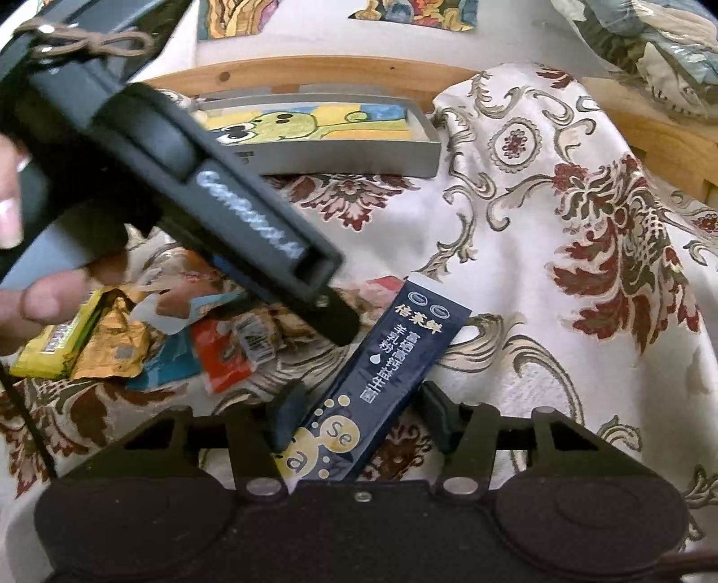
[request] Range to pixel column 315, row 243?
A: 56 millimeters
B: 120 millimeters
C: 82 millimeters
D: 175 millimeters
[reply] C: 82 millimeters
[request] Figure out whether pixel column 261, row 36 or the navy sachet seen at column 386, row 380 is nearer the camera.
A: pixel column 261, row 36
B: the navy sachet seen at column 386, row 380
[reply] B: the navy sachet seen at column 386, row 380
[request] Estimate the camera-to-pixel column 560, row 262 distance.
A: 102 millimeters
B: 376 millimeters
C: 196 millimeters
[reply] C: 196 millimeters
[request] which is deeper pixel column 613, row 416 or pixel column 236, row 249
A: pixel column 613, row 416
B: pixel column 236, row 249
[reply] A: pixel column 613, row 416
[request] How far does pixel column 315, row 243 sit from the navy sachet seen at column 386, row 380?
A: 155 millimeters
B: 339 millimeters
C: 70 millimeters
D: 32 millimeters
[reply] C: 70 millimeters
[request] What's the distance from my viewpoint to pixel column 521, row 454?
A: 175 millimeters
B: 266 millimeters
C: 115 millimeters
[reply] C: 115 millimeters
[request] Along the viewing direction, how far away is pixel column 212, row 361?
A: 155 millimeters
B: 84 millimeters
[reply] A: 155 millimeters
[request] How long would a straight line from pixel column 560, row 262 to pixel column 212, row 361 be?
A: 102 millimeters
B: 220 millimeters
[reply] B: 220 millimeters
